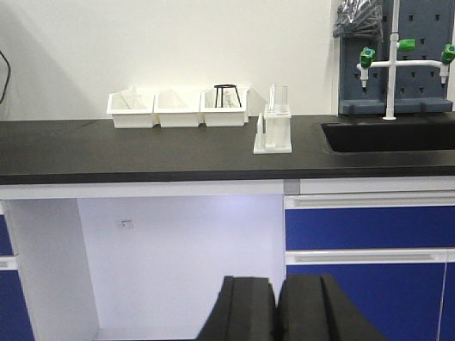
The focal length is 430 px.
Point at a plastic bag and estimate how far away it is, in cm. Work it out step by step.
Pixel: (358, 16)
Edge pixels: (336, 20), (381, 20)
Apparent size = 381 - 336 = 45 px
Physical size ≈ 15.2 cm
Depth = focal length * physical size / apparent size = 430 * 15.2 / 45 = 145.2 cm
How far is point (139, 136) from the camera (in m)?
1.336
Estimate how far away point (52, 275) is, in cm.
121.0
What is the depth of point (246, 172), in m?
0.954
